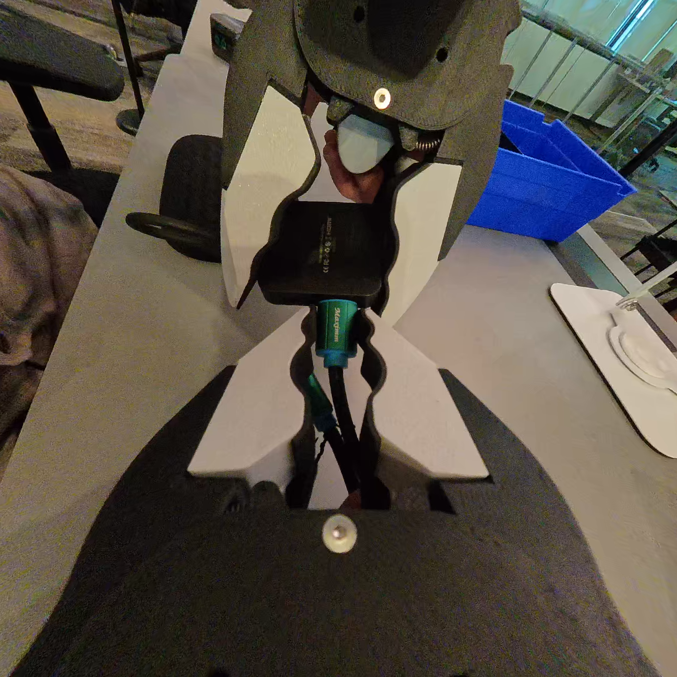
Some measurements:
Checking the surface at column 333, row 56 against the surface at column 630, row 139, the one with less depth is the surface at column 333, row 56.
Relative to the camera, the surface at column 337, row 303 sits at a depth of 137 millimetres.
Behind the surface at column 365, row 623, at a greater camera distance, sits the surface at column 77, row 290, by 160 millimetres.
